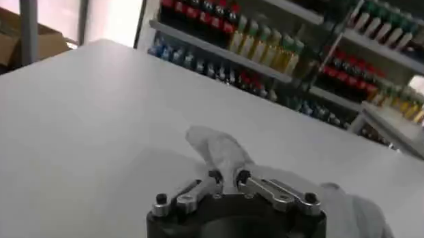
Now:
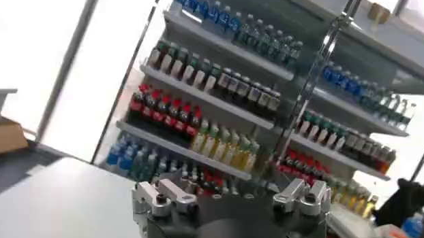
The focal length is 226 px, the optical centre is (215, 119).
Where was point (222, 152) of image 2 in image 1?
[262, 53]
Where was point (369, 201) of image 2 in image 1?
[423, 107]
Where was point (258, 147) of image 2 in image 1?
[302, 47]
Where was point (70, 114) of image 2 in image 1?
[103, 20]
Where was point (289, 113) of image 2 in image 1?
[345, 3]
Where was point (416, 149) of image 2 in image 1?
out of view
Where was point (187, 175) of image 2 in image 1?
[225, 78]
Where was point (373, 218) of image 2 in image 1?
out of view
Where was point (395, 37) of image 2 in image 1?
out of view
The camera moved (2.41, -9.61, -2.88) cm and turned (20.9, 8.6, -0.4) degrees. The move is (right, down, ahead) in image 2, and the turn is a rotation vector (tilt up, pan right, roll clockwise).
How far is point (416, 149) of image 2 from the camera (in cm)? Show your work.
Match in image 1: out of view, so can't triangulate
Depth by eye ≈ 229.2 cm
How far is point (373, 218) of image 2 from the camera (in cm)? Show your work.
Match in image 1: out of view, so can't triangulate
Depth by eye ≈ 156.5 cm
